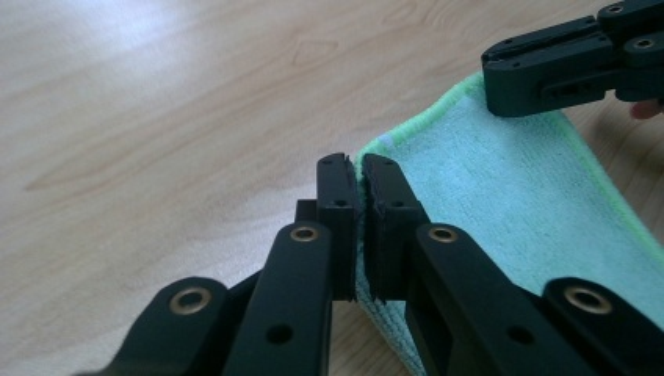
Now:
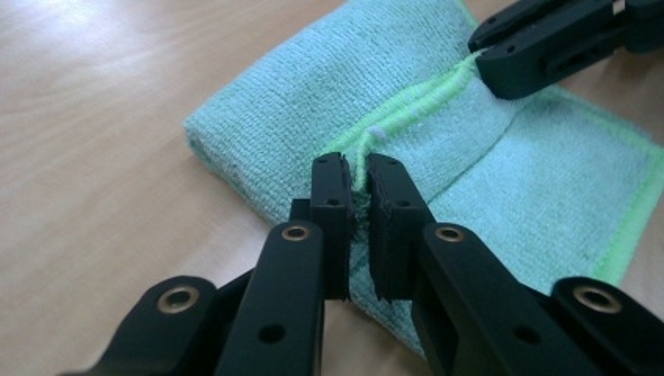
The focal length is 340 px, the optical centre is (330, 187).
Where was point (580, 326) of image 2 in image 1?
on the gripper
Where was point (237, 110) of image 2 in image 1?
hidden
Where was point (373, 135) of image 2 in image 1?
moved
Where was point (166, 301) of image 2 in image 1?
on the gripper
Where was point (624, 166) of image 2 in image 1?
out of view
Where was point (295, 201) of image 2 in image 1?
on the gripper
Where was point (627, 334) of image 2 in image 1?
on the gripper
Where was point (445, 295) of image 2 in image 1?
on the gripper
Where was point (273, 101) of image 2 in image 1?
hidden
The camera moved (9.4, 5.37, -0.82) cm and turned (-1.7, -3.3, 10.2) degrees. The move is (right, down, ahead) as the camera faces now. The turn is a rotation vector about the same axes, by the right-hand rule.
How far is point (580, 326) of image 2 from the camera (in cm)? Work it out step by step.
Same point in image 1: it moves with the camera, so can't triangulate
Estimated depth ≈ 5.4 cm
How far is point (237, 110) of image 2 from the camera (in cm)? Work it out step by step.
Same point in image 1: hidden, so can't triangulate
Estimated depth ≈ 10.3 cm
